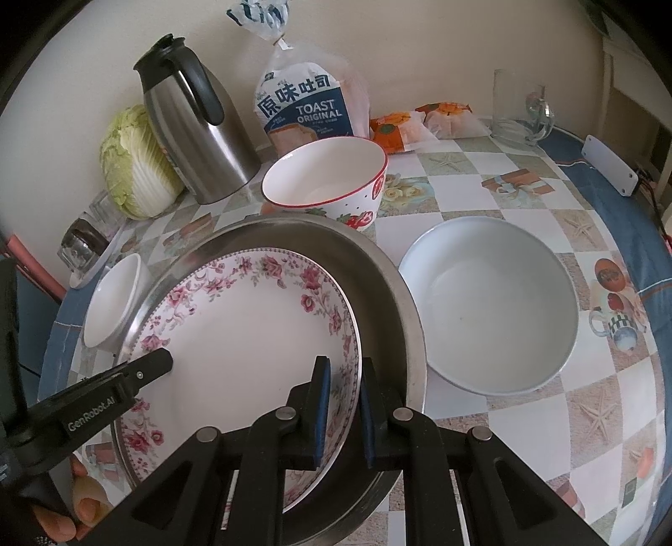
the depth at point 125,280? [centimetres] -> 24
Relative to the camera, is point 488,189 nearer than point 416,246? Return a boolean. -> false
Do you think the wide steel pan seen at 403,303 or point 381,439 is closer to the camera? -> point 381,439
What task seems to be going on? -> Handling a plate in a metal basin
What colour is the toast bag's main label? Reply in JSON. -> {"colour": "blue"}
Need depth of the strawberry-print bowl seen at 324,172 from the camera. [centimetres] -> 25
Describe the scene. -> A black gripper reaches over a table with a checked, patterned cloth, where a floral plate rests in a large metal basin. White bowls sit around the basin, one with a red rim and a fruit or flower print. Behind them are a cabbage, a steel jug, a bag of toast, orange-wrapped packets and a clear glass mug.
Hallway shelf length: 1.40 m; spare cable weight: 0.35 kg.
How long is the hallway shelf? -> 1.40 m
